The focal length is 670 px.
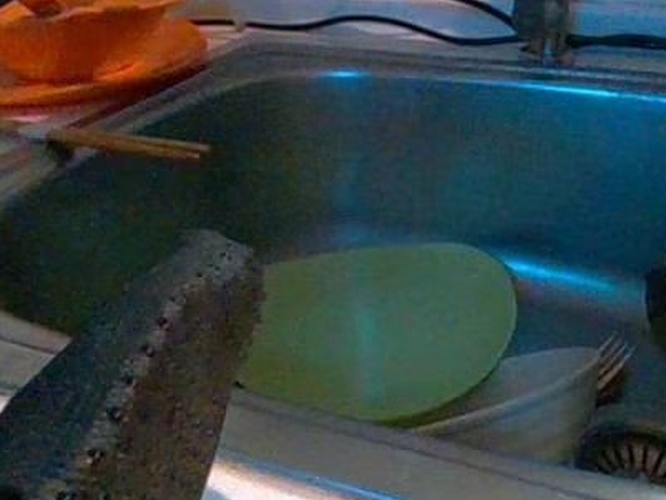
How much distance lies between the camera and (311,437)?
201mm

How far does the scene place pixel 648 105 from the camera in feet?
1.434

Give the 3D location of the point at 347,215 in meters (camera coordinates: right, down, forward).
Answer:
(0.013, -0.030, 0.572)

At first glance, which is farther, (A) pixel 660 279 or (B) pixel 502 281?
(B) pixel 502 281

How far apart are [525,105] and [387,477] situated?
363 millimetres

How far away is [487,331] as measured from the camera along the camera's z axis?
0.468 m

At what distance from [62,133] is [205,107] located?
11.3 cm

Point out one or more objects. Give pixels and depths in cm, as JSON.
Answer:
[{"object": "fork", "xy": [612, 359], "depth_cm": 46.3}, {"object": "green plate", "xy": [377, 324], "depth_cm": 50.2}, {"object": "white bowl", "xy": [537, 402], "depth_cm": 36.0}, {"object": "drain", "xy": [650, 450], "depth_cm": 41.5}]

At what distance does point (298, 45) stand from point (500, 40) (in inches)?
6.86

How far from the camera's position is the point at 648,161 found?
0.451m

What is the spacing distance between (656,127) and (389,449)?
35.3 centimetres

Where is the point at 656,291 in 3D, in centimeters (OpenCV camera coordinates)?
(4.8, 0.6, 9.6)

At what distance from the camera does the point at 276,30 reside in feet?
2.055

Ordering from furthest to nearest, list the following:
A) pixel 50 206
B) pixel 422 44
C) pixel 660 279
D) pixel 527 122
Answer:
pixel 422 44, pixel 527 122, pixel 50 206, pixel 660 279

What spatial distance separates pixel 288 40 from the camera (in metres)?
0.585

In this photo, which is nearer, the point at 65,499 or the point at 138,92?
the point at 65,499

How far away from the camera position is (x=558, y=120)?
473 mm

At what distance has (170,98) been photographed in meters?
0.492
